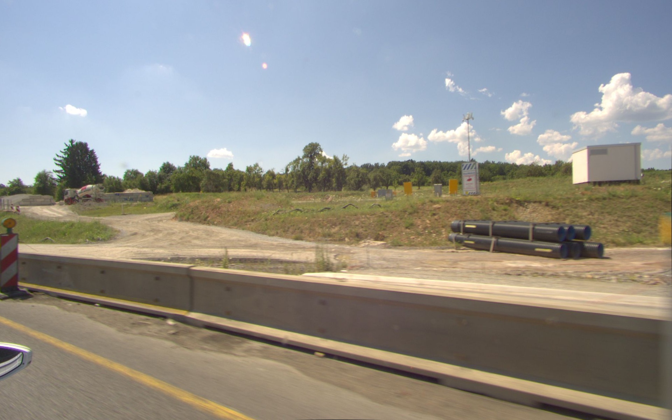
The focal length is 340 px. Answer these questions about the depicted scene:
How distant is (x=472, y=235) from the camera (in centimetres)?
1931

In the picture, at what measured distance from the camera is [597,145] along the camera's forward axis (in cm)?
2772

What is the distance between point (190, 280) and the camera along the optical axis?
198 inches

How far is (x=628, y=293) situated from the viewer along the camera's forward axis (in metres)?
7.10

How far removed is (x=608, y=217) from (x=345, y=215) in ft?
55.9

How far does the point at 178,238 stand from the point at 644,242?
27.7m

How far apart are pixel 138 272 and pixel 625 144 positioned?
3472 cm

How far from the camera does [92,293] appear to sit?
619 cm

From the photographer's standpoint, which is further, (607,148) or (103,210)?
(103,210)

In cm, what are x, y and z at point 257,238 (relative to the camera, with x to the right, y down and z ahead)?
(-536, 143, 2333)

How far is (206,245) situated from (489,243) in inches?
606

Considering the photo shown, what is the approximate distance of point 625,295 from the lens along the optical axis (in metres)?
6.78

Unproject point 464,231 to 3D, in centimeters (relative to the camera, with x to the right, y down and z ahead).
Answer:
(748, 85, 1998)

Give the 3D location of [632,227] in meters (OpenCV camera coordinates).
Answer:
(18.08, 0.66, 20.94)

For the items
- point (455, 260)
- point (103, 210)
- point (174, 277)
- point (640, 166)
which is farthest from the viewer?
point (103, 210)

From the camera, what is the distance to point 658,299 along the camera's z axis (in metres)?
6.47

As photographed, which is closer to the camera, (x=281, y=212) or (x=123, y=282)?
(x=123, y=282)

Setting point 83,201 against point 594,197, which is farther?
point 83,201

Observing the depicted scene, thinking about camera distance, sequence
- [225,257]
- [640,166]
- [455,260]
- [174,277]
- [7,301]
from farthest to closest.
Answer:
[640,166]
[455,260]
[225,257]
[7,301]
[174,277]

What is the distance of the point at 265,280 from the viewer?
8.60 metres

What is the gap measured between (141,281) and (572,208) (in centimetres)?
2588

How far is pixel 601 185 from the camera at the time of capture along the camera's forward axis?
27.8 metres

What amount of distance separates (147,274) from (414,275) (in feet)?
20.9
